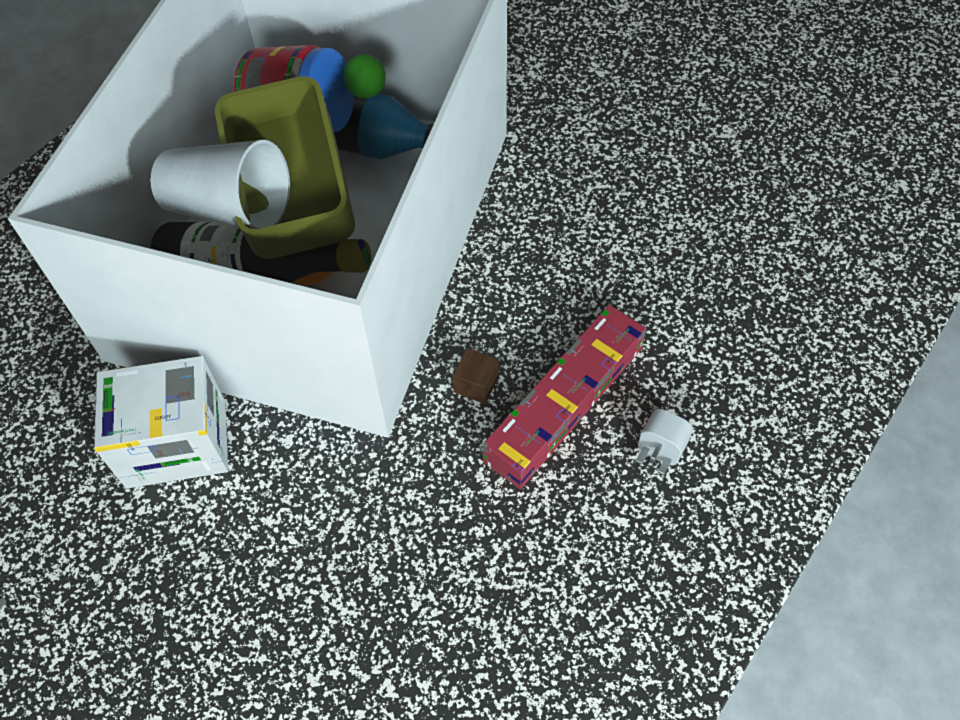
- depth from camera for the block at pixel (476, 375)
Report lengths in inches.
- 36.2 inches
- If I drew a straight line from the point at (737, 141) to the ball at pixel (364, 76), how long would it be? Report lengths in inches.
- 16.9 inches
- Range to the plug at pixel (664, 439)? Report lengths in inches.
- 34.2 inches
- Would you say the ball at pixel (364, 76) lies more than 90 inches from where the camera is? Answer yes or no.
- no
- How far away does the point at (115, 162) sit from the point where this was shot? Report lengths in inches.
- 35.5 inches
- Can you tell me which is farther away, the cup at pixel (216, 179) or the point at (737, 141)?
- the point at (737, 141)
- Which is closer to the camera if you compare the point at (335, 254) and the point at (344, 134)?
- the point at (335, 254)
